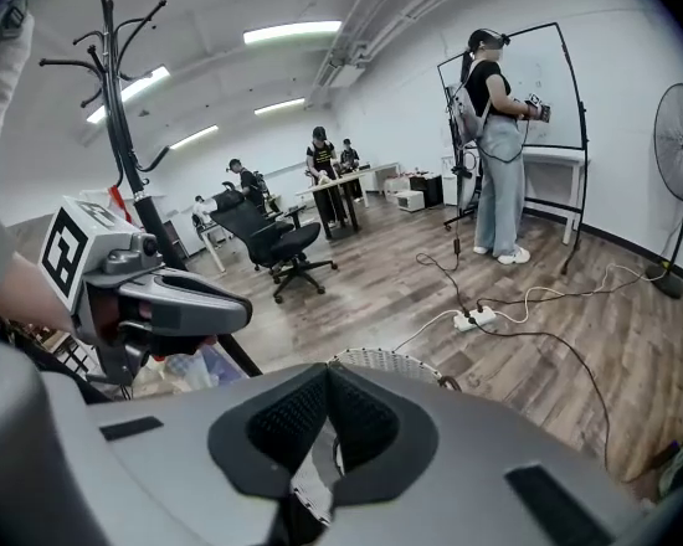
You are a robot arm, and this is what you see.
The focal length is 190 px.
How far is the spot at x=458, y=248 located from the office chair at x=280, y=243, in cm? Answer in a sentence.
The estimated distance from the office chair at x=280, y=243 to the spot at x=458, y=248 is 142.9 centimeters.
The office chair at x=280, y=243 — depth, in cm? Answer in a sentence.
The camera sees the office chair at x=280, y=243 at a depth of 141.8 centimeters.
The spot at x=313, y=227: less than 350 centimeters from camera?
yes
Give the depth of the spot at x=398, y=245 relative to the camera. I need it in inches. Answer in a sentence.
The spot at x=398, y=245 appears at a camera distance of 75.3 inches.
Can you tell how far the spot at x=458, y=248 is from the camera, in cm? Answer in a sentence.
The estimated depth of the spot at x=458, y=248 from the camera is 139.9 centimeters.
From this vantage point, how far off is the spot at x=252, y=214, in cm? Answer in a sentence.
The spot at x=252, y=214 sits 164.9 centimeters from the camera.
